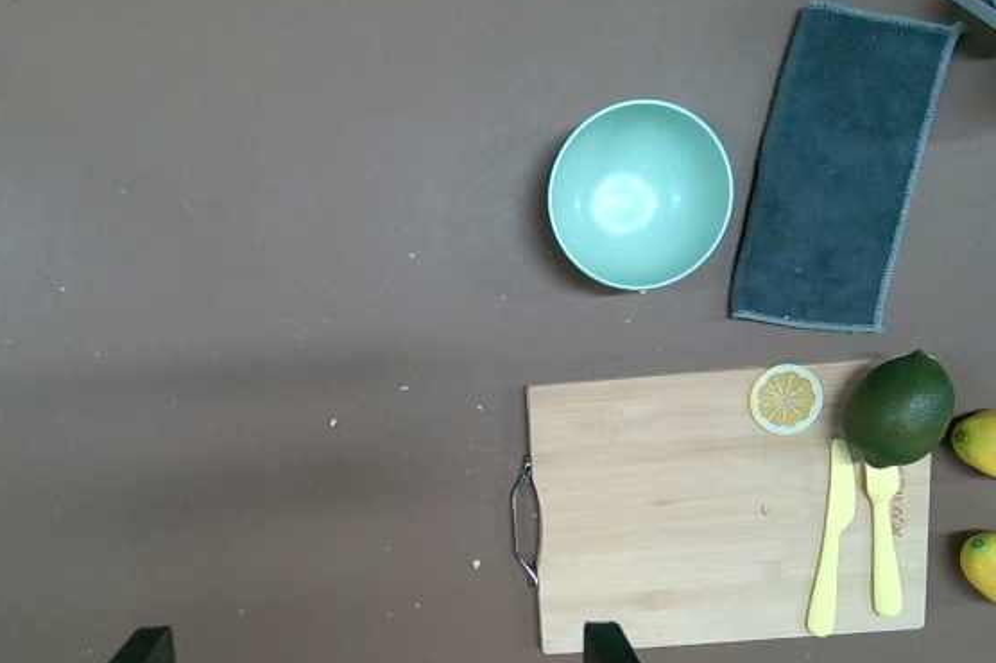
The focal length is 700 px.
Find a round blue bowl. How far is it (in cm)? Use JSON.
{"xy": [643, 174], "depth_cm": 53.1}
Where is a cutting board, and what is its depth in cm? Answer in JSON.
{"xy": [683, 515], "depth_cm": 57.6}
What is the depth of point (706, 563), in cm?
58.2
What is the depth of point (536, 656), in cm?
61.0
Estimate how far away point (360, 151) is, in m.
0.545
